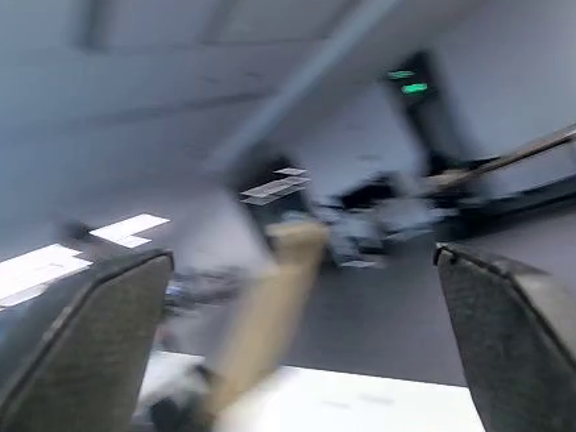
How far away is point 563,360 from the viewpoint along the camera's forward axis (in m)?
0.05

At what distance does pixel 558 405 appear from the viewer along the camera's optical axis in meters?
0.06

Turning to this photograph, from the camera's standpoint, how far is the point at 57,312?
6.6 cm

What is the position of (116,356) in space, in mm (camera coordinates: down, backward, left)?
(26, -77, 31)

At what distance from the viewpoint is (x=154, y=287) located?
92 mm

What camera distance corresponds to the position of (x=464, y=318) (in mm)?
83

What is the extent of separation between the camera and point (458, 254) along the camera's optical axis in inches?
3.41

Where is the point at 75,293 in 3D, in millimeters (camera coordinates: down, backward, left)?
(13, -69, 35)

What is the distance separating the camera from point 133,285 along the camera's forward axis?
0.08 metres

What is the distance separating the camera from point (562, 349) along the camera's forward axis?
2.14 inches

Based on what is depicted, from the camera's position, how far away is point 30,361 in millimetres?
59

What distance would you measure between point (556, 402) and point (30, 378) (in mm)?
74

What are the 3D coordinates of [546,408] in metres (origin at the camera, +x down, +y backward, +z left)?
(0.029, -0.058, -0.039)
